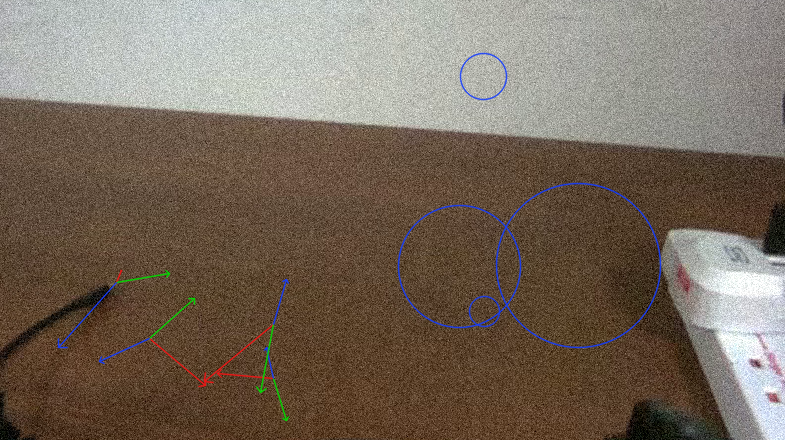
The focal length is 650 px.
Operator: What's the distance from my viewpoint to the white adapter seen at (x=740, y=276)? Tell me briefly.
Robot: I'd say 12.6 inches.
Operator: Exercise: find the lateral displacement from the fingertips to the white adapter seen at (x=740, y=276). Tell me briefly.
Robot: Something like 8.2 inches to the right.
